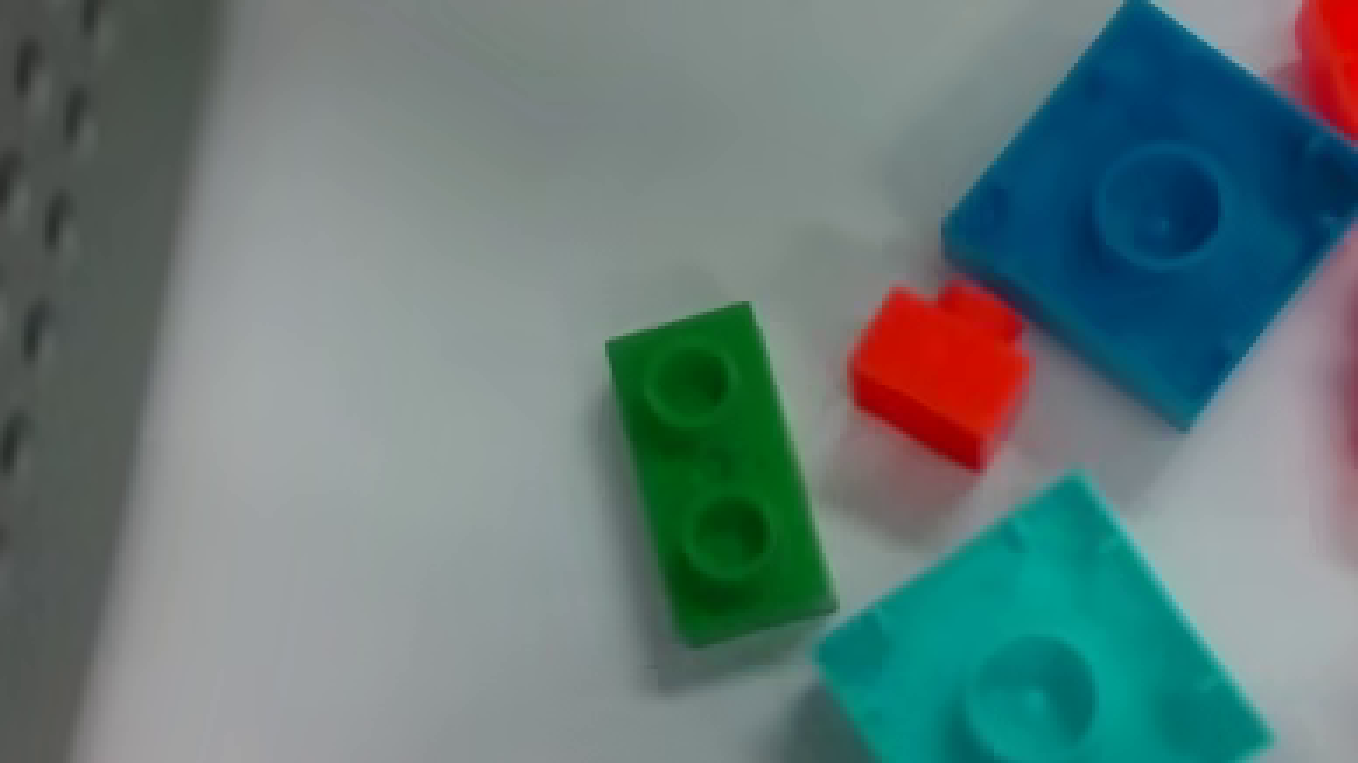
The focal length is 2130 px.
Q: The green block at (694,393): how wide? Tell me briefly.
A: Best guess: 1.5cm.
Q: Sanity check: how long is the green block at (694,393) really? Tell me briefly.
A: Somewhere around 3.1cm.
